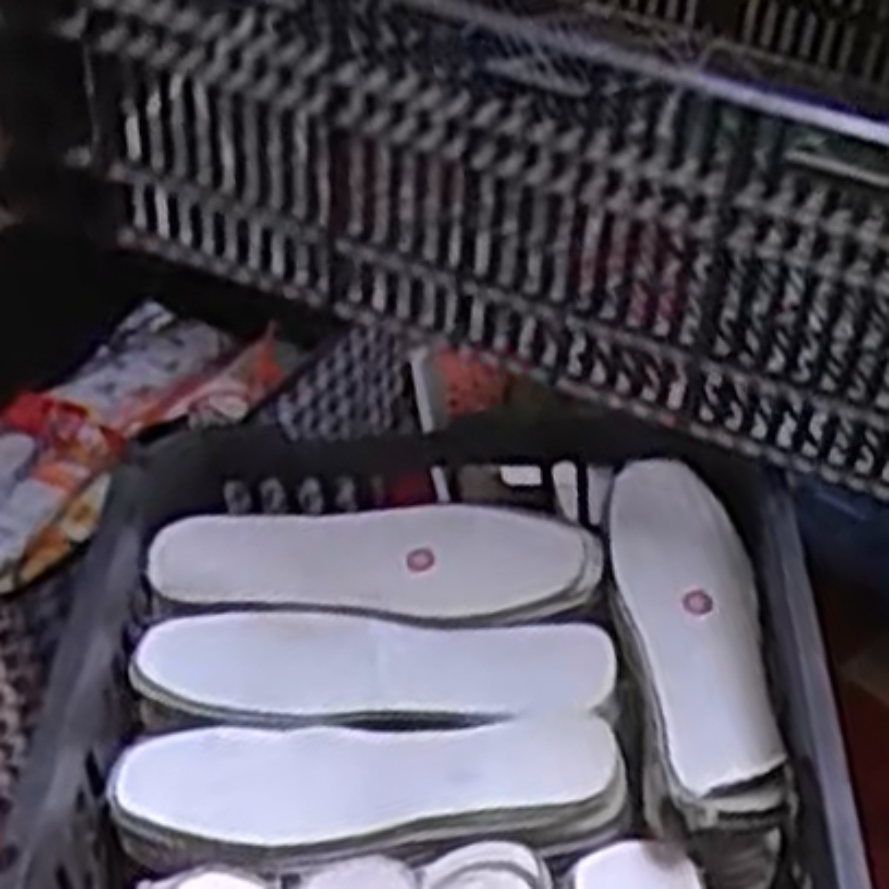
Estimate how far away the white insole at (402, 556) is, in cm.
84.2
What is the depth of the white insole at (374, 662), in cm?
79.9
